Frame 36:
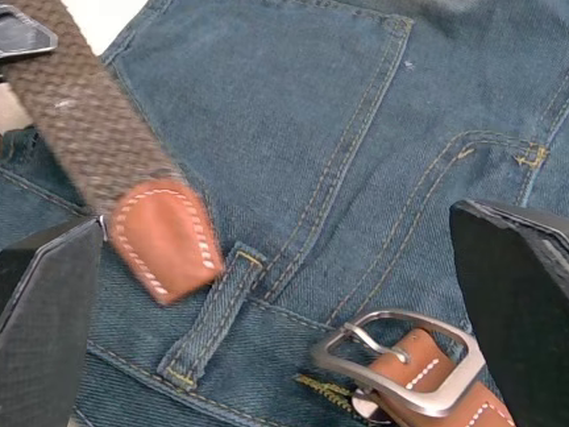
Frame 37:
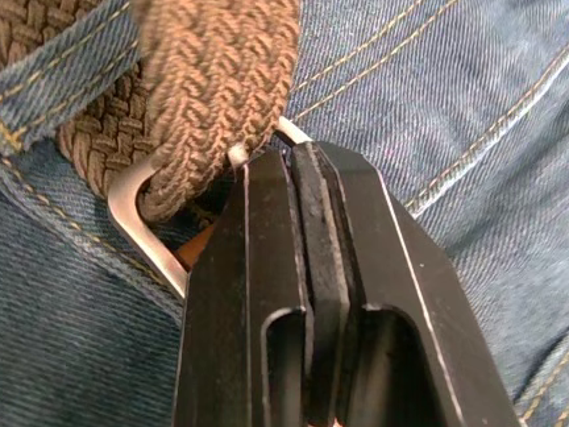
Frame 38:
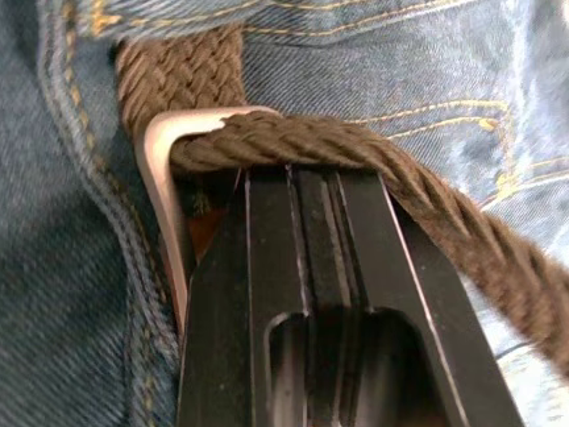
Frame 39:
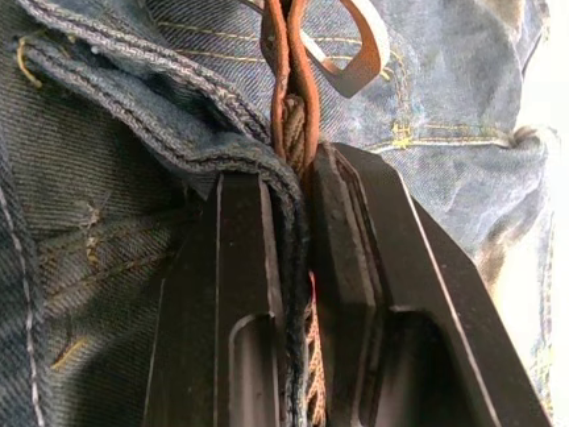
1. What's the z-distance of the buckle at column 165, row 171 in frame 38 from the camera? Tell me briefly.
That's 0.087 m.
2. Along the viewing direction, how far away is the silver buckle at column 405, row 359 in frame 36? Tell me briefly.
Roughly 0.169 m.
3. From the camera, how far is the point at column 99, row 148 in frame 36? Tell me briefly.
Around 0.191 m.
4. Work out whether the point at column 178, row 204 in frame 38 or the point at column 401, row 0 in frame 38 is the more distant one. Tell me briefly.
The point at column 401, row 0 in frame 38 is farther.
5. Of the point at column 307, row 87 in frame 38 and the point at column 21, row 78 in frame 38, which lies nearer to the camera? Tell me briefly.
The point at column 21, row 78 in frame 38 is closest.
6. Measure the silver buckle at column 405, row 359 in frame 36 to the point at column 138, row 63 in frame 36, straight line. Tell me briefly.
Straight line: 0.195 m.
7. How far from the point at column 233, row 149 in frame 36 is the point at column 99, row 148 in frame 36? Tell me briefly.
0.063 m
